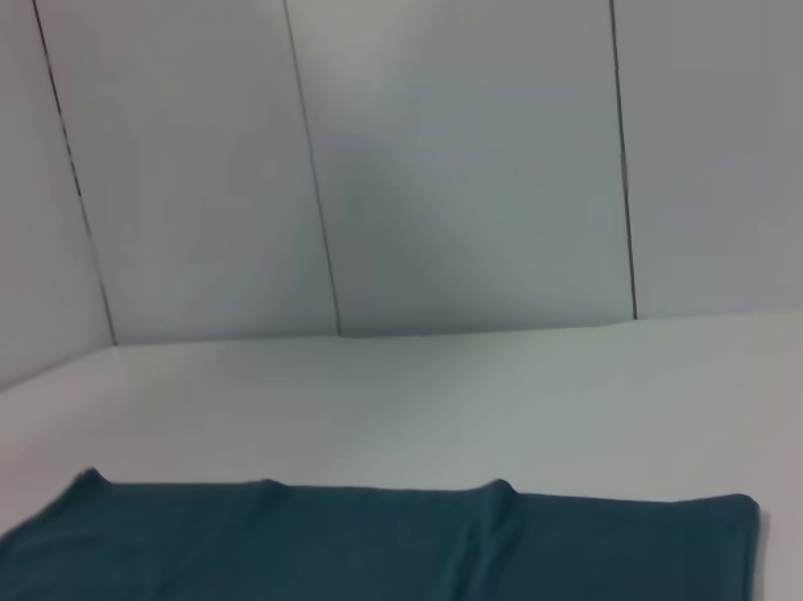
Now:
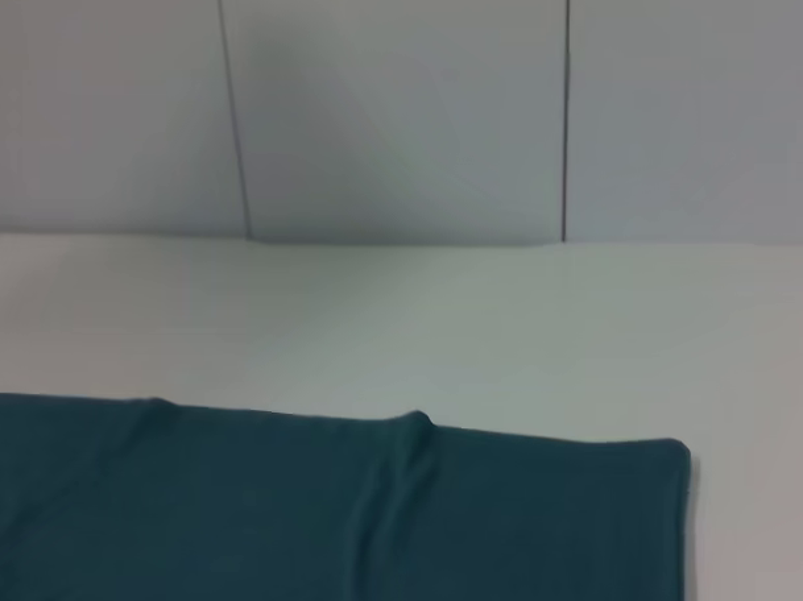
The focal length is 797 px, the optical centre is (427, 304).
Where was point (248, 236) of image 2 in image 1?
[340, 333]
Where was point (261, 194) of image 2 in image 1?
[350, 294]
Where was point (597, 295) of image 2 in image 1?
[669, 367]
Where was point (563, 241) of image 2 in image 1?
[635, 319]
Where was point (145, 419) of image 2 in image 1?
[259, 499]
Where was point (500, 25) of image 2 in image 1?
[557, 127]
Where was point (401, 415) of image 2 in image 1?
[485, 485]
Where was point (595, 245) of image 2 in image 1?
[666, 321]
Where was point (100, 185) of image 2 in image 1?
[209, 296]
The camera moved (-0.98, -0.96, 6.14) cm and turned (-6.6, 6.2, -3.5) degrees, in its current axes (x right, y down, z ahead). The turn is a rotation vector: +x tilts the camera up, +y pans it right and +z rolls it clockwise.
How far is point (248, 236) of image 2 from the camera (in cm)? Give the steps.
Same point in image 1: (340, 333)
Lens distortion: small
With the camera's turn undone = (340, 333) rotated by (6.6, -6.2, 3.5) degrees = (252, 233)
Shift in x = 252 − 248 = 4 px, too small to triangulate
Estimated depth ≈ 99.4 cm
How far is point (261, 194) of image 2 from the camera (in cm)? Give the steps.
Same point in image 1: (350, 294)
Lens distortion: small
With the camera's turn undone = (350, 294) rotated by (6.6, -6.2, 3.5) degrees = (264, 193)
Shift in x = 264 − 261 = 3 px, too small to triangulate
Estimated depth ≈ 96.7 cm
